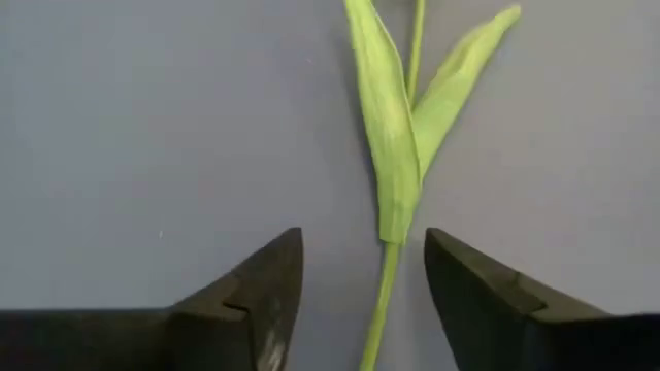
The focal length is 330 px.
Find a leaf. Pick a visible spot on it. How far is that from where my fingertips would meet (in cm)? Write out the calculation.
Where the fingertips would meet: pixel (367, 243), depth: about 10.9 cm
Leaf: pixel (438, 107), depth: about 12.6 cm
Forward = object depth - fingertip depth = 12.6 - 10.9 = 1.7 cm
Right of the fingertips: about 2.9 cm
Down from the fingertips: about -4.8 cm
Total distance = sqrt(forward^2 + right^2 + down^2) = sqrt(1.7^2 + 2.9^2 + (-4.8)^2) = 5.9 cm
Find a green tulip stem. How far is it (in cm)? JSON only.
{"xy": [393, 248], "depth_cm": 12.0}
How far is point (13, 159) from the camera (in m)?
0.153
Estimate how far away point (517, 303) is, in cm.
6.1
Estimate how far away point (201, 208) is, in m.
0.134
